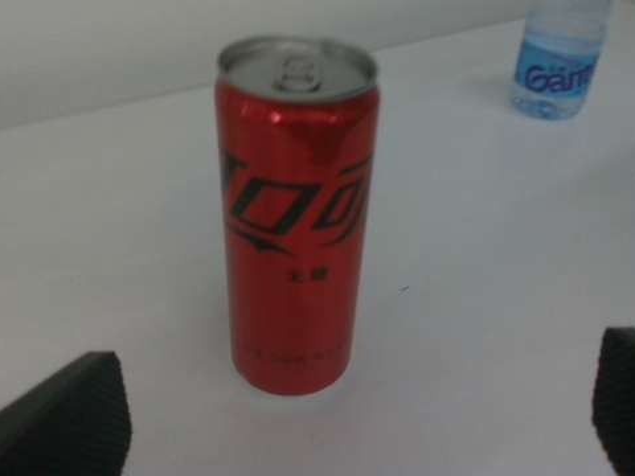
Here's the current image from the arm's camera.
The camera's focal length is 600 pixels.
If I push the bottle at pixel x=565, y=21 from its left side, will it move toward the centre or away from the centre of the photo?
away from the centre
Suppose you stand behind the camera facing the same way. Which shoulder, left or right, is the bottle at pixel x=565, y=21 farther from?
left
